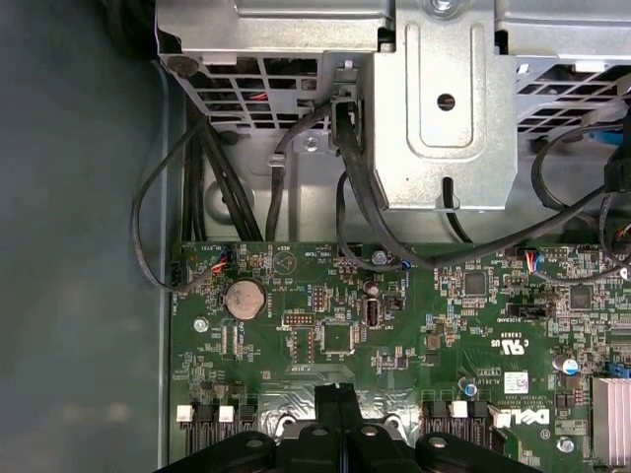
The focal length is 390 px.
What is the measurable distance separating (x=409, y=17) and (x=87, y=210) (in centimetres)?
12.7

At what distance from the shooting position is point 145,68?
17.9 centimetres

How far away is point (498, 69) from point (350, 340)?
14.2 centimetres

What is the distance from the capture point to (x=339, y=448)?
3.97 inches

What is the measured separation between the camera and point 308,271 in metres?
0.209

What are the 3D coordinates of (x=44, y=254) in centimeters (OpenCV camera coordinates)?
(-7.7, 0.4, 11.0)

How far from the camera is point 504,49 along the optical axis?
0.442 feet

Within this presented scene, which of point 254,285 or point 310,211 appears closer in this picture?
point 254,285

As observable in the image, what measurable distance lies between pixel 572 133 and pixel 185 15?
189 mm

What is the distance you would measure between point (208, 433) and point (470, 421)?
0.443 ft

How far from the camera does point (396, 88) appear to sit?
0.424ft

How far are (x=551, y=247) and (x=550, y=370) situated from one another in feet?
0.216

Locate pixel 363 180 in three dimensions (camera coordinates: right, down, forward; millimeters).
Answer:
(18, -21, 138)

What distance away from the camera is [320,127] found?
0.705 feet

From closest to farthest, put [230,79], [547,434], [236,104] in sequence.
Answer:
[230,79] → [236,104] → [547,434]

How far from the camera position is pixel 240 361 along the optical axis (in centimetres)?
20.7

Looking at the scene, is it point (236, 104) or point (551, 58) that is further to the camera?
point (236, 104)

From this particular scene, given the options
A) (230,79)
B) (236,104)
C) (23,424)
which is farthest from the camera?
(236,104)

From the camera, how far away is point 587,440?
0.681 feet

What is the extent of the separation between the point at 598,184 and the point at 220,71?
8.63 inches

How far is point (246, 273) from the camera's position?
0.684ft

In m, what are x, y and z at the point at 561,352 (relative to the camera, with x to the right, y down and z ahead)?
(0.134, 0.060, 0.209)

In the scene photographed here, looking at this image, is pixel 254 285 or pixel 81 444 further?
pixel 254 285
